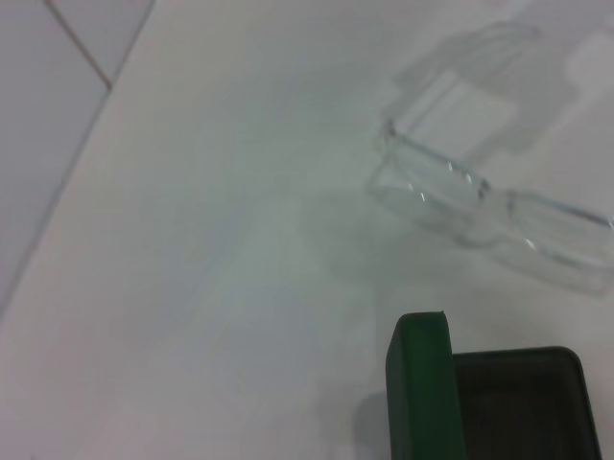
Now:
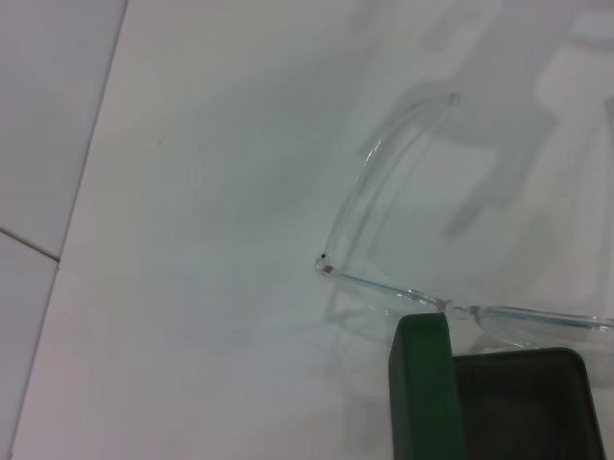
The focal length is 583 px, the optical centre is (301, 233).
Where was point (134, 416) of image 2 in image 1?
[166, 234]
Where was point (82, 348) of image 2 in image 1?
[124, 169]
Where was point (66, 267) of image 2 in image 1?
[119, 98]
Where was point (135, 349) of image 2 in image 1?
[177, 180]
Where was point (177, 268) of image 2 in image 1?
[230, 121]
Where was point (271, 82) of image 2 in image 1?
out of view
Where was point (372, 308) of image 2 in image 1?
[410, 190]
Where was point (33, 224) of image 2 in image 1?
[100, 46]
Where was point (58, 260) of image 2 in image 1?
[109, 86]
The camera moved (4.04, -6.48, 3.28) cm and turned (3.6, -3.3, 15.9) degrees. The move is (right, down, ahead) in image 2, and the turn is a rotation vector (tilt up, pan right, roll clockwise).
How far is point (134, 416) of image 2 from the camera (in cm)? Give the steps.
Same point in image 1: (166, 234)
Lens distortion: small
Without the rotation = (166, 234) rotated by (-3.6, 3.3, -15.9) degrees = (210, 302)
Disparity in y = 302 - 416 = -114 px
Pixels from centre = 302 - 233 = 69 px
Depth = (focal length * move down - pixels from centre * move ahead) / disparity = (583 * (-6.48) - 69 * 3.28) / (-114) = (-3777.84 - 226.32) / (-114) = -4004.16 / (-114) = 35.1 cm
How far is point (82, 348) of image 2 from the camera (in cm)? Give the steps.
Same point in image 1: (124, 169)
Lens distortion: small
Without the rotation = (124, 169) rotated by (-3.6, 3.3, -15.9) degrees = (155, 251)
Disparity in y = 251 - 348 = -97 px
Pixels from centre = 251 - 233 = 18 px
Depth = (focal length * move down - pixels from centre * move ahead) / disparity = (583 * (-6.48) - 18 * 3.28) / (-97) = (-3777.84 - 59.04) / (-97) = -3836.88 / (-97) = 39.6 cm
